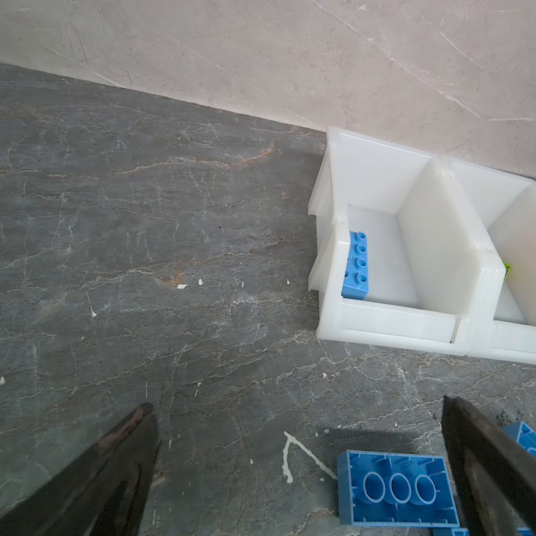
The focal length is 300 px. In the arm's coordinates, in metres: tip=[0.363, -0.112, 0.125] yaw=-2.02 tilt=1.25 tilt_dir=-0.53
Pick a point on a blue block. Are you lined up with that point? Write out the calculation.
Blue block: at (392, 488)
Going straight down, the gripper lands at: (256, 490)
Offset right in the picture ≈ 0.076 m
Offset up in the picture ≈ 0.000 m
Picture right, in the arm's axes = (cos(yaw), sin(yaw)) = (cos(-2.02), sin(-2.02)) = (-0.434, -0.901)
Picture up, in the arm's axes = (-sin(yaw), cos(yaw)) = (0.901, -0.434)
Move = offset right × picture right + offset up × picture up = 0.076 × (-0.434, -0.901) + 0.000 × (0.901, -0.434) = (-0.033, -0.068) m
Goal = tip + move = (0.363, -0.112) + (-0.033, -0.068) = (0.330, -0.180) m
Length of the move = √((-0.033)² + (-0.068)²) = 0.076 m
Lined up (within 0.02 m)? 0.076 ≥ 0.02, so no
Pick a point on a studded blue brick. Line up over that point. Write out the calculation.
Studded blue brick: at (535, 443)
Going straight down, the gripper lands at: (256, 490)
Offset right in the picture ≈ 0.189 m
Offset up in the picture ≈ 0.025 m
Picture right, in the arm's axes = (cos(yaw), sin(yaw)) = (cos(-2.02), sin(-2.02)) = (-0.434, -0.901)
Picture up, in the arm's axes = (-sin(yaw), cos(yaw)) = (0.901, -0.434)
Move = offset right × picture right + offset up × picture up = 0.189 × (-0.434, -0.901) + 0.025 × (0.901, -0.434) = (-0.060, -0.181) m
Goal = tip + move = (0.363, -0.112) + (-0.060, -0.181) = (0.303, -0.293) m
Length of the move = √((-0.060)² + (-0.181)²) = 0.191 m
Lined up already (within 0.02 m)? 0.191 ≥ 0.02, so no
